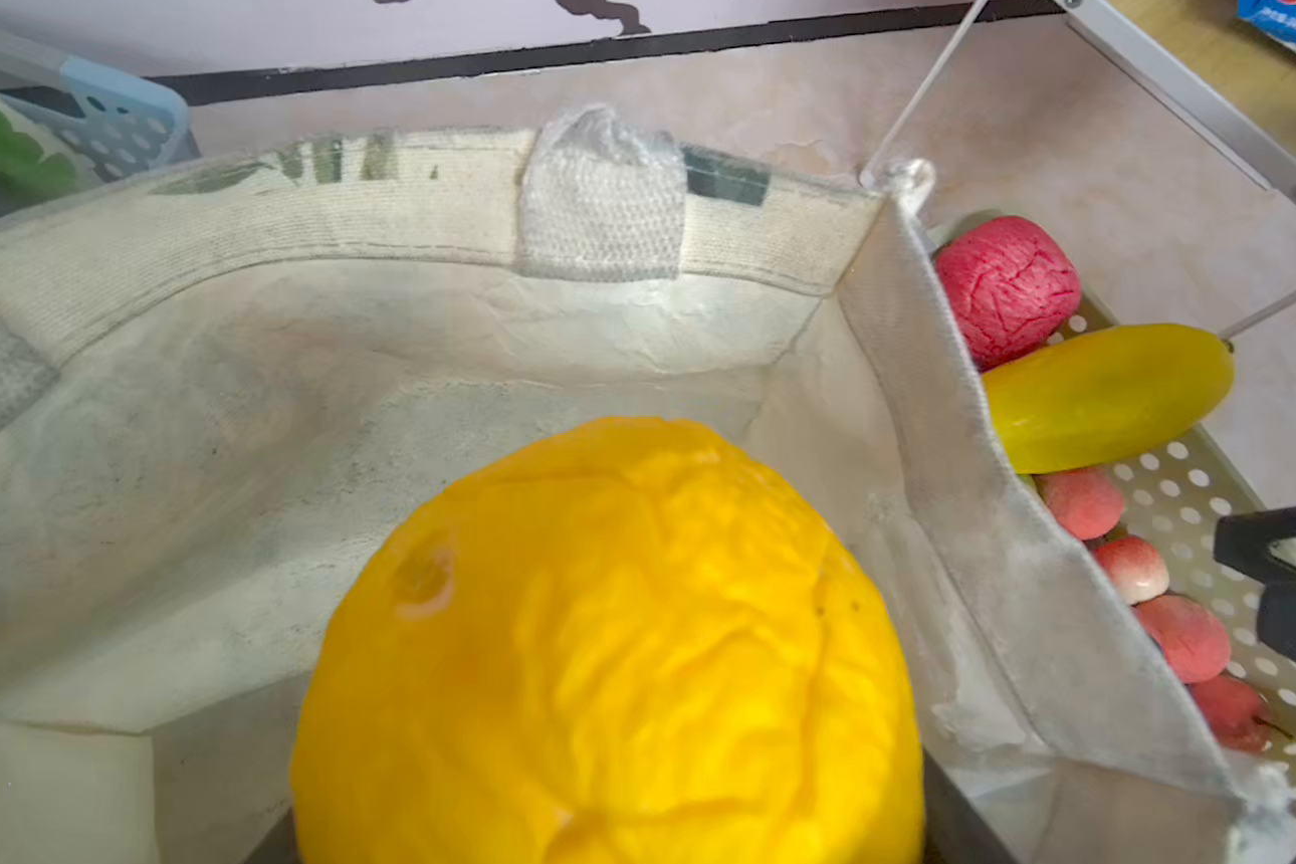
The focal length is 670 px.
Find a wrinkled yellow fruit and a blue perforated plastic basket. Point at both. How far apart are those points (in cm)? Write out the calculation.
Wrinkled yellow fruit: pixel (609, 758), depth ~ 5.4 cm
Blue perforated plastic basket: pixel (127, 130), depth ~ 33.0 cm
Difference in the image plane ~ 28.2 cm
Depth difference = 33.0 - 5.4 = 27.6 cm
Straight-line distance = sqrt(difference in the image plane**2 + depth difference**2) = sqrt(28.2**2 + 27.6**2) = 39.5 cm
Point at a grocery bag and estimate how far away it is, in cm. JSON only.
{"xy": [33, 473], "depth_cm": 13.9}
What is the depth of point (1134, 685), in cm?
11.4
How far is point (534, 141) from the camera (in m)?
0.149
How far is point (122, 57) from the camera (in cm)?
41.4
